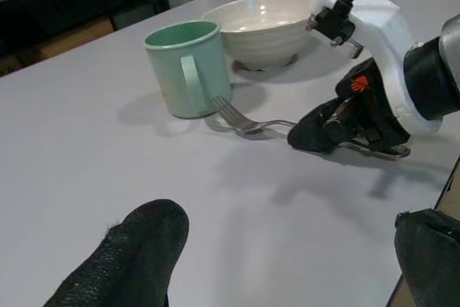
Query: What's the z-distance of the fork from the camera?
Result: Estimated at 33.6 centimeters.
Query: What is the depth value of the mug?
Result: 31.1 centimeters, roughly.
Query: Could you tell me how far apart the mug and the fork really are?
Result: approx 7.4 centimeters
